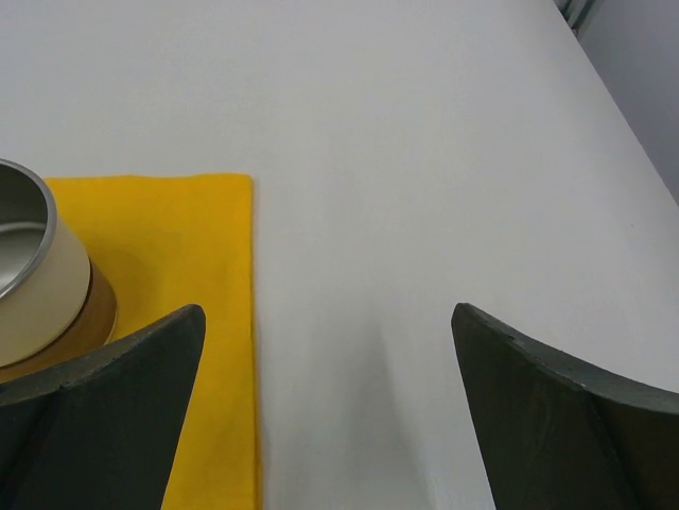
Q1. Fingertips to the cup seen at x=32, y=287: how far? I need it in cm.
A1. 10.7 centimeters

